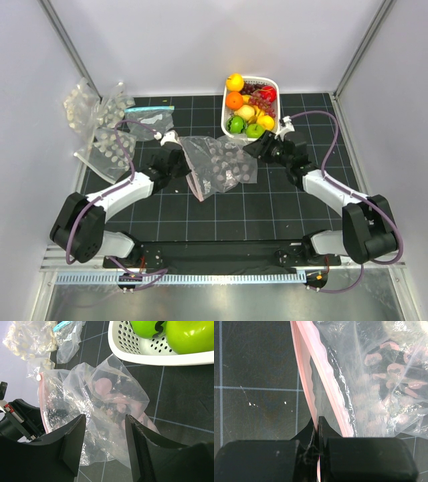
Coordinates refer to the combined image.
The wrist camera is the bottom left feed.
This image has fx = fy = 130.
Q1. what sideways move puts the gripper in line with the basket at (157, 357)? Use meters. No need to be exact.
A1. Right: 0.07 m

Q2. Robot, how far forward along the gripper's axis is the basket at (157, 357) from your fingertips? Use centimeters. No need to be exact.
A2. ~7 cm

